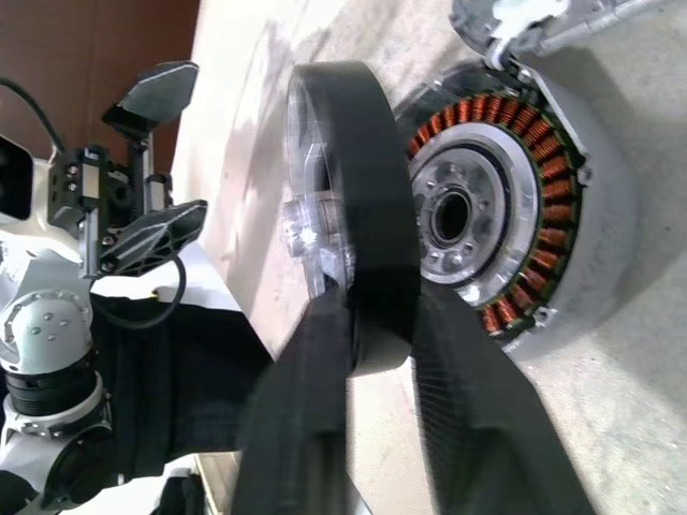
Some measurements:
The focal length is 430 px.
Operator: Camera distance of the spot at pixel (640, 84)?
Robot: 0.116 m
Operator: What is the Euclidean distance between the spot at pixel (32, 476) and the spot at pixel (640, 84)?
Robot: 0.414 m
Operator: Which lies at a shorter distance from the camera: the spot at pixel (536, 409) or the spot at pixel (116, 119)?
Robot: the spot at pixel (536, 409)
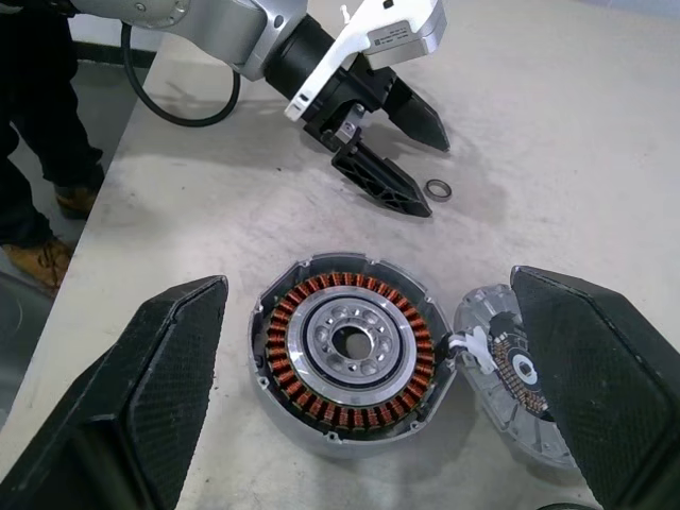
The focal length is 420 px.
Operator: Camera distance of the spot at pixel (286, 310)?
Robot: 0.198 m
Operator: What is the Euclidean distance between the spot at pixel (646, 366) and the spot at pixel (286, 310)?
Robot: 0.154 m
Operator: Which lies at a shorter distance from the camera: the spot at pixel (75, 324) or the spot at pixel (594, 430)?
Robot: the spot at pixel (594, 430)
